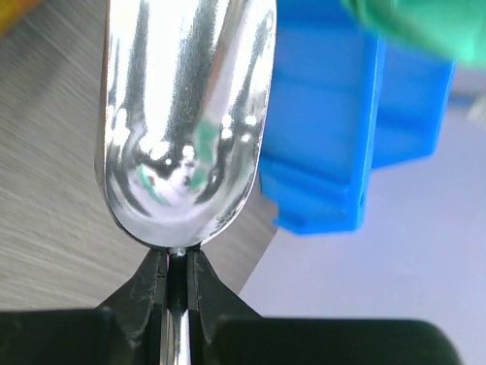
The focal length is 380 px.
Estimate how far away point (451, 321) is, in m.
0.357
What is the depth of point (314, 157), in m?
0.310
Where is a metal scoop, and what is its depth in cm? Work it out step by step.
Pixel: (188, 51)
Endpoints: (100, 107), (264, 120)
Size in pixels = √((264 − 100)² + (120 − 107)²) = 165 px
Actual size ≈ 5.4 cm
Distance from the camera = focal length × actual size / size in pixels = 380 × 5.4 / 165 = 12.4 cm
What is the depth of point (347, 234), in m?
0.441
